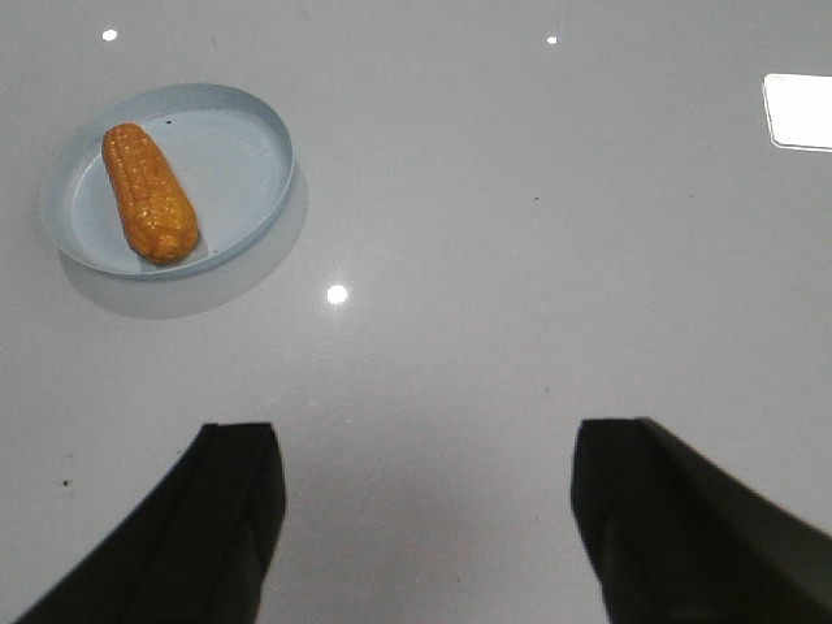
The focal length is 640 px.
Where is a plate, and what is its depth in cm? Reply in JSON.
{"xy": [224, 142], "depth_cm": 50.8}
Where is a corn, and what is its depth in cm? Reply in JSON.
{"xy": [157, 213], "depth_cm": 42.1}
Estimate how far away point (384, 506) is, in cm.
35.7
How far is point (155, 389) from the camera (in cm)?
40.1
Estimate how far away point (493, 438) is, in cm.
37.3
